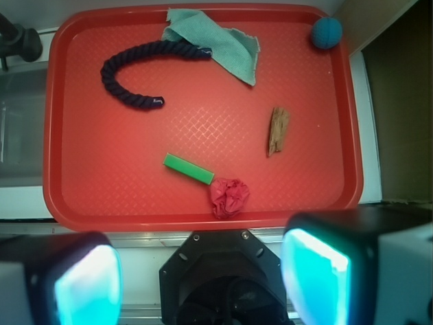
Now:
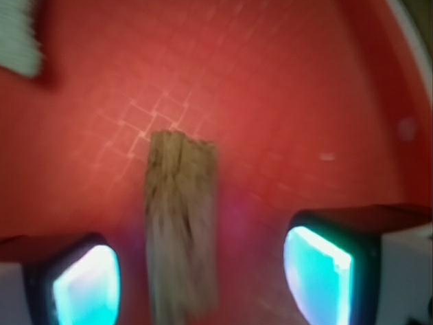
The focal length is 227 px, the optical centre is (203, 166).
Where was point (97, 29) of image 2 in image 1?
[268, 78]
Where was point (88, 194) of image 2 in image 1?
[258, 116]
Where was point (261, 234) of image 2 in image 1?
[298, 139]
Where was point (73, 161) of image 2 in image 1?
[256, 108]
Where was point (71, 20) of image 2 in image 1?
[262, 74]
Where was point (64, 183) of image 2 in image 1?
[253, 112]
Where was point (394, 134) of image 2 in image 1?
[344, 125]
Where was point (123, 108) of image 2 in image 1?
[270, 99]
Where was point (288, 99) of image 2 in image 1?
[313, 107]
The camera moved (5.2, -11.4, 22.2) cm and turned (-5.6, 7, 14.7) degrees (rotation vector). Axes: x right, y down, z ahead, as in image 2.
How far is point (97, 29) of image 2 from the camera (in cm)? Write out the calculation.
In image 1: (268, 78)
Lens distortion: too large to triangulate
Depth ≈ 7.5 cm
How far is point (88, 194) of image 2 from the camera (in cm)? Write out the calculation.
In image 1: (258, 116)
Lens distortion: small
With the camera's turn undone = (258, 116) rotated by (5.6, -7, -14.7) degrees = (213, 84)
Parallax in x = 213 − 88 = 125 px
Pixels from centre = 213 − 203 = 10 px
Depth = (focal length × move right − pixels from centre × move ahead) ÷ parallax = (227 × 5.2 − 10 × 22.2) ÷ 125 = (1180.4 − 222) ÷ 125 = 958.4 ÷ 125 = 7.7 cm
